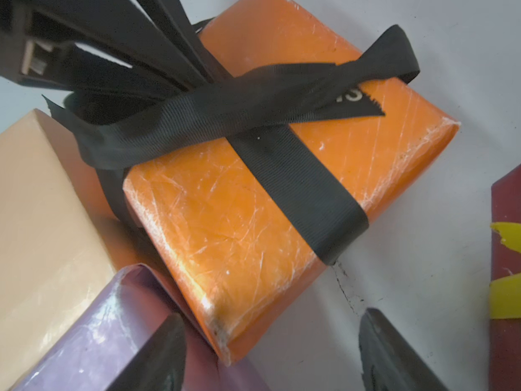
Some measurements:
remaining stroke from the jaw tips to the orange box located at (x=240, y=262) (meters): 0.022
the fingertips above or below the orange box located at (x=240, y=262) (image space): below
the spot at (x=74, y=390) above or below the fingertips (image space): below
